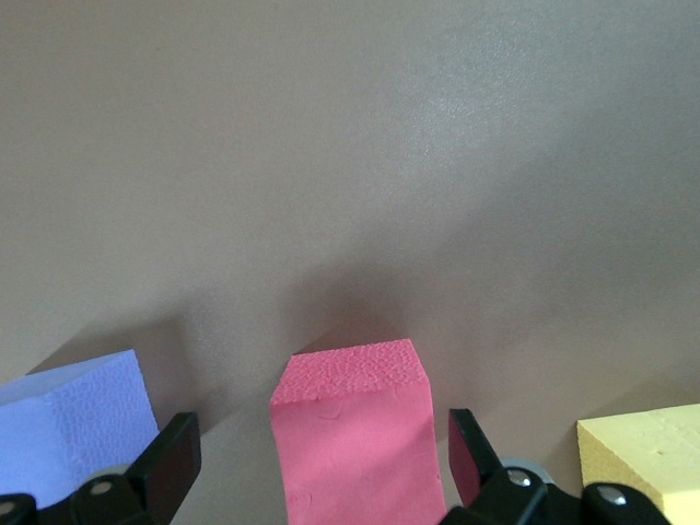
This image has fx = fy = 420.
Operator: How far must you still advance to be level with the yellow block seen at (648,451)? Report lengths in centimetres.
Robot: 1.2 centimetres
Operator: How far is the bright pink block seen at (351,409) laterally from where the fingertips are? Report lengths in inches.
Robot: Right 0.4 inches
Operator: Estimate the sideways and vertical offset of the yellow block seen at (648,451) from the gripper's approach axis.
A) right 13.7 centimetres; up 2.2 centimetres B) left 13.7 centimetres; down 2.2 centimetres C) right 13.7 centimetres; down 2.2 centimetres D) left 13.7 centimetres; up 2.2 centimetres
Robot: C
